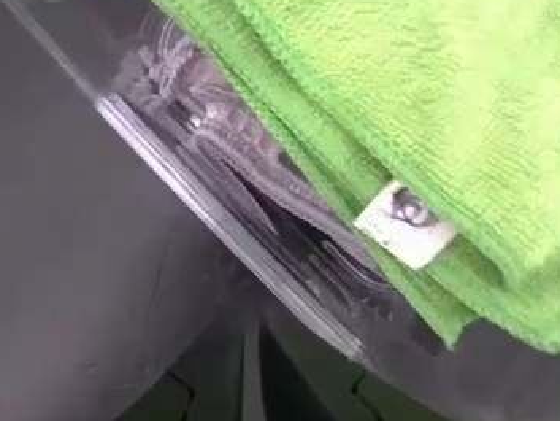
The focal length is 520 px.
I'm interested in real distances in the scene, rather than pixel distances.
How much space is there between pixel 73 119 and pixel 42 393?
113 mm

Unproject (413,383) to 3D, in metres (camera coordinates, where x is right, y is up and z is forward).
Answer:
(0.046, -0.061, 0.185)

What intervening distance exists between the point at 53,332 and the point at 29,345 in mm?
12

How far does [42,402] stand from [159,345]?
0.057 metres

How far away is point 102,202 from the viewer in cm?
19.6

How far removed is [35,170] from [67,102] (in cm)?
3.0

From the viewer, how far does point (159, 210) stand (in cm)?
19.3

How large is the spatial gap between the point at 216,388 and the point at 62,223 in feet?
0.501

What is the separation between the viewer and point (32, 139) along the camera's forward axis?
0.195m

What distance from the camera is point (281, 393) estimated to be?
84 mm

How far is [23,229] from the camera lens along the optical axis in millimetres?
196

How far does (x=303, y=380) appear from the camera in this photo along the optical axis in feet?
0.238

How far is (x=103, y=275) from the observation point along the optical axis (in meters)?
0.198

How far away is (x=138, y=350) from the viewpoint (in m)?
0.200

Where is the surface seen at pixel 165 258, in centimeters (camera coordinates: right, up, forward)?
(-4.5, -1.9, 19.6)

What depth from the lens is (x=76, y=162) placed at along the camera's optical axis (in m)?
0.195

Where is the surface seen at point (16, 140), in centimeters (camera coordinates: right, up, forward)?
(-10.6, 2.8, 19.5)
